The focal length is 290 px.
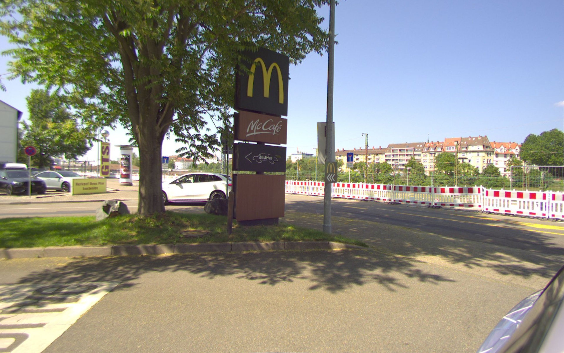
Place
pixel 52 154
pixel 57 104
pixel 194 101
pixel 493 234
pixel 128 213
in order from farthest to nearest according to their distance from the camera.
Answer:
1. pixel 52 154
2. pixel 57 104
3. pixel 493 234
4. pixel 128 213
5. pixel 194 101

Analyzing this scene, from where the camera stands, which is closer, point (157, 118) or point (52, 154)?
point (157, 118)

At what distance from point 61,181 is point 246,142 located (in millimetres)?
22814

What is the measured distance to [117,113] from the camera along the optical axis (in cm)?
813

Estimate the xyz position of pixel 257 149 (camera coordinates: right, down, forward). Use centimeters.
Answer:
(-51, -55, 723)

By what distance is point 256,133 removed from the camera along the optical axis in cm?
722

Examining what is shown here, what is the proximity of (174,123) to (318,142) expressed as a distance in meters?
3.72

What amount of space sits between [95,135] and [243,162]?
579 cm

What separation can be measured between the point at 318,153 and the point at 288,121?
135 cm

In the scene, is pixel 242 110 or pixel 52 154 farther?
pixel 52 154

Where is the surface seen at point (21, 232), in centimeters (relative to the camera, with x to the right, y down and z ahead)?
(-499, 111, 568)

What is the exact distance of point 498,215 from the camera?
1196cm

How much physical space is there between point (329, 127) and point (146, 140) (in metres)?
4.27

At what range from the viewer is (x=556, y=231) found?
880 cm

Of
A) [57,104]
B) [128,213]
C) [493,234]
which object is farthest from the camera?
[57,104]

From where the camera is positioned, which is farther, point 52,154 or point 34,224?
point 52,154

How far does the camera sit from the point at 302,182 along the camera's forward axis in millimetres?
21853

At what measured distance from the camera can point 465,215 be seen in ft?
38.7

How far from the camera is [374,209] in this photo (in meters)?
13.6

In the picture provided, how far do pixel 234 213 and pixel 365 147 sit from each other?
5872 cm

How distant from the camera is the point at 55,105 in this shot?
362 inches

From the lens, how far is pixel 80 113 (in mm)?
8711

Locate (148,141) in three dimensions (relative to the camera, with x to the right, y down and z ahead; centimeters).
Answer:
(-296, -69, 667)
